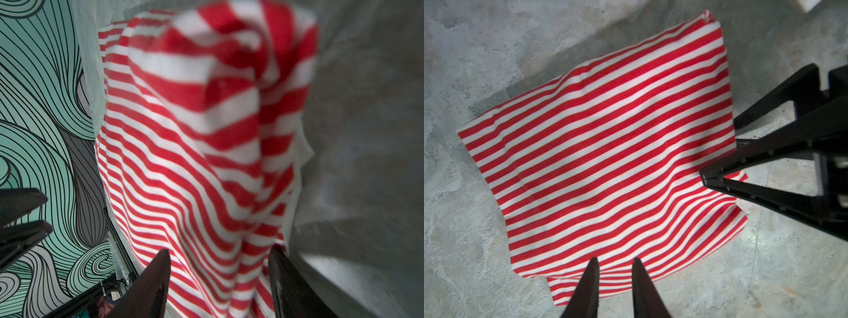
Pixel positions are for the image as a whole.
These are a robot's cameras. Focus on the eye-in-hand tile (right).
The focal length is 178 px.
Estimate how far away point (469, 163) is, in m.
0.16
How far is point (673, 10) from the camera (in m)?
0.15
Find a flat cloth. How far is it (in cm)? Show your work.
Position in the image: (598, 154)
Endpoints: (505, 219), (732, 124)
Size in pixels = √((732 - 505)² + (219 - 124)²) = 246 px
Physical size ≈ 20.7 cm
Distance from the camera = focal length · physical size / size in pixels = 178 · 20.7 / 246 = 15.0 cm
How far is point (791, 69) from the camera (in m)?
0.17
